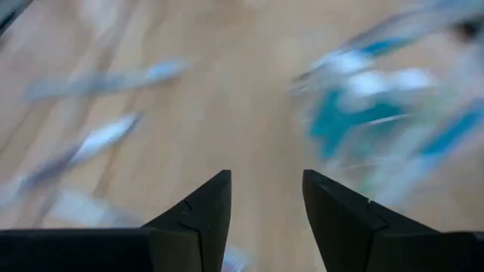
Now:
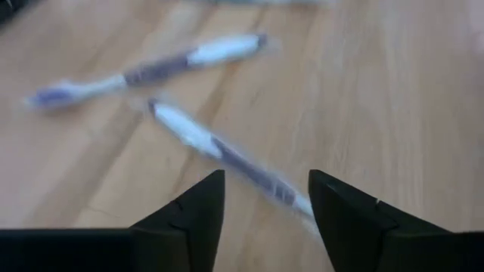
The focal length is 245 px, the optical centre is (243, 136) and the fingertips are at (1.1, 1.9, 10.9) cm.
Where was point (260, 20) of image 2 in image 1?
[133, 102]
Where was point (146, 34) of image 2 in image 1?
[30, 142]
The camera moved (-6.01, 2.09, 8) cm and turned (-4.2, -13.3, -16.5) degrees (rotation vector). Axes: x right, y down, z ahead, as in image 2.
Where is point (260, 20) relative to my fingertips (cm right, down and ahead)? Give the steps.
In image 1: (133, 102)
Lens distortion: small
With the camera's turn undone = (133, 102) rotated by (4.2, 13.3, 16.5) degrees = (210, 66)
Shift in x = 210 - 260 = -50 px
Pixels from centre = 210 - 243 = -33 px
Depth = (focal length * move right - pixels from centre * move ahead) / shift = (245 * (-6.01) - (-33) * 8) / (-50) = (-1472.45 - (-264)) / (-50) = -1208.45 / (-50) = 24.2 cm
Right of the camera = (x - centre x) * depth / focal length = (260 - 243) * 24.2 / 245 = 1.7 cm
Down from the camera = (y - centre y) * depth / focal length = (20 - 136) * 24.2 / 245 = -11.5 cm
From the fingertips = (right, down, depth) - fingertips = (1.7, -11.5, 24.2) - (1.1, 1.9, 10.9) = (0.6, -13.4, 13.3) cm
Between the fingers? no
